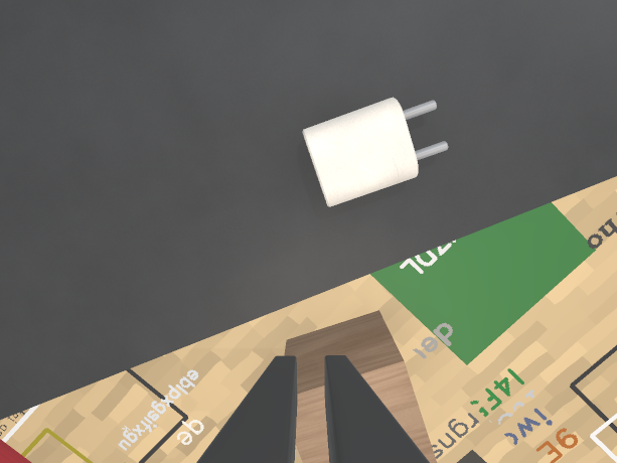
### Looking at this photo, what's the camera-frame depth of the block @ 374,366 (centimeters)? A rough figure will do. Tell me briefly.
Roughly 15 cm from the viewpoint.

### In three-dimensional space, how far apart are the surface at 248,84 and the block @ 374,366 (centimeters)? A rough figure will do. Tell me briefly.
Straight line: 14 cm.

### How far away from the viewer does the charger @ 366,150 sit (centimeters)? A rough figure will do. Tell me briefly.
Estimated at 16 cm.

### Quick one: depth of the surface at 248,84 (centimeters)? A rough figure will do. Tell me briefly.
18 cm or so.

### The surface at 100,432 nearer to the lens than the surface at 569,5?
Nope

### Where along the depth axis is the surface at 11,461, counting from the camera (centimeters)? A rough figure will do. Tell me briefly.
Close to 42 cm.

